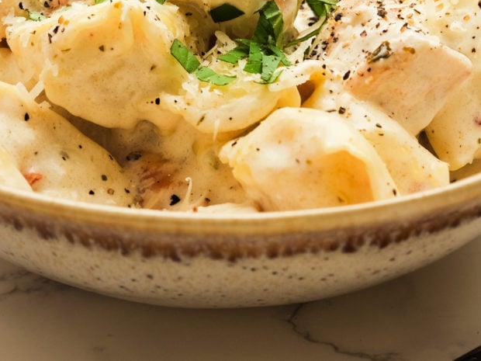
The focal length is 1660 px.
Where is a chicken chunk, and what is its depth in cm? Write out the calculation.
Location: (391, 60)
Opposite edges: (332, 18), (446, 99)
Size in the image = √((446 - 332)² + (99 - 18)²) = 140 px
True size ≈ 2.7 cm
Distance = focal length · true size / size in the image = 1660 · 2.7 / 140 = 32.0 cm
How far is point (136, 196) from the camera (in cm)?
32.5
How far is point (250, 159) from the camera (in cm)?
30.7
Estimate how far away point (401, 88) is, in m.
0.323
